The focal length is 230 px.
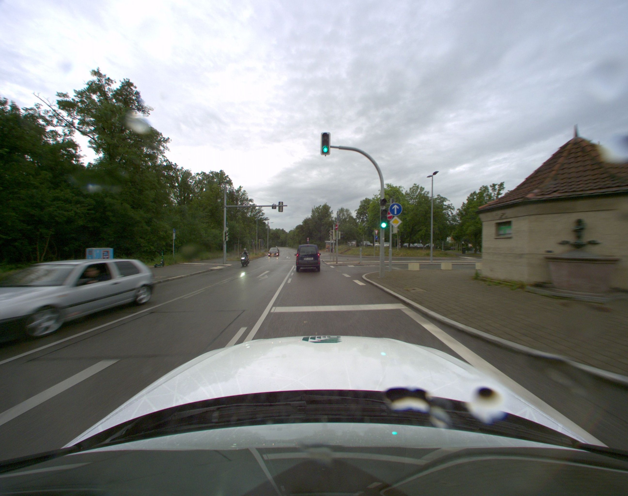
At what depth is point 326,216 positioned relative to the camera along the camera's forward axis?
262ft

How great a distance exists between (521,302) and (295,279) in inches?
335

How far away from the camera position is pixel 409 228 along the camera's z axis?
137 feet

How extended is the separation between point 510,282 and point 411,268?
707cm

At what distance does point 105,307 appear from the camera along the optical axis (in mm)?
5763

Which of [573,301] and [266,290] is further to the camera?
[266,290]

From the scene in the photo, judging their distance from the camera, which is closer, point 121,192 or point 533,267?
point 533,267

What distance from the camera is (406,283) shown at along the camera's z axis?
8730mm

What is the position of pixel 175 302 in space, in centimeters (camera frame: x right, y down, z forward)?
(-419, 162, 688)

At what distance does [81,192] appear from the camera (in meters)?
20.5

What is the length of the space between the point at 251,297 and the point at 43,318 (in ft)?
14.0

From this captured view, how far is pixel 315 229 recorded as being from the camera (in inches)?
3004

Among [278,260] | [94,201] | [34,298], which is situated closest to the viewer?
[34,298]

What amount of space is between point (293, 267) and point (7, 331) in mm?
14432

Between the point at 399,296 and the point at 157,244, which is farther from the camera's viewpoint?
the point at 157,244

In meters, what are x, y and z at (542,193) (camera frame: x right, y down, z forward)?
(6.52, -1.53, 6.84)

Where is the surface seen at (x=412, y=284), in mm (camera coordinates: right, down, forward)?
(3385, 1366, 8485)

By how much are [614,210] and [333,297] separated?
7536mm

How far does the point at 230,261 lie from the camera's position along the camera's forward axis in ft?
86.6

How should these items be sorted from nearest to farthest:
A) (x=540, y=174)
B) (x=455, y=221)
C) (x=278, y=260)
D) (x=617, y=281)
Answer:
(x=617, y=281), (x=540, y=174), (x=278, y=260), (x=455, y=221)

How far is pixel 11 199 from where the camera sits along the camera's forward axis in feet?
49.6

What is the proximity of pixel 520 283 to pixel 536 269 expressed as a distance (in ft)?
1.88

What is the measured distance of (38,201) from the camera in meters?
16.3
